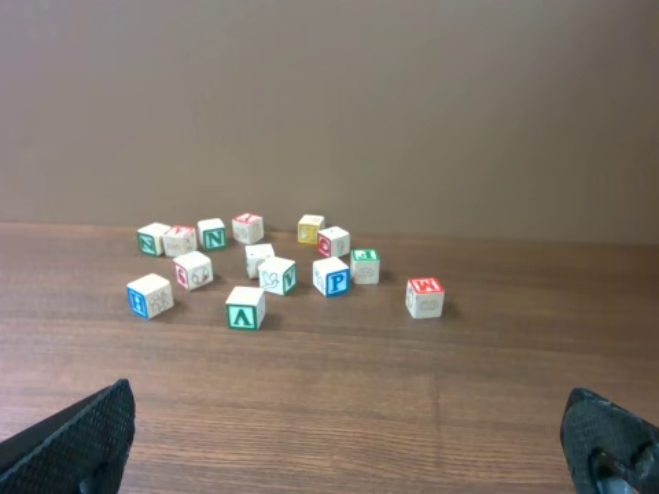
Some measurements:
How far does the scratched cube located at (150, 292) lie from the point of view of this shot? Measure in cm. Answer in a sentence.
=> The range from the camera to the scratched cube located at (150, 292) is 42.9 cm.
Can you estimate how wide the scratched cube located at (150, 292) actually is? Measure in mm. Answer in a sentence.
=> The width across the scratched cube located at (150, 292) works out to 41 mm.
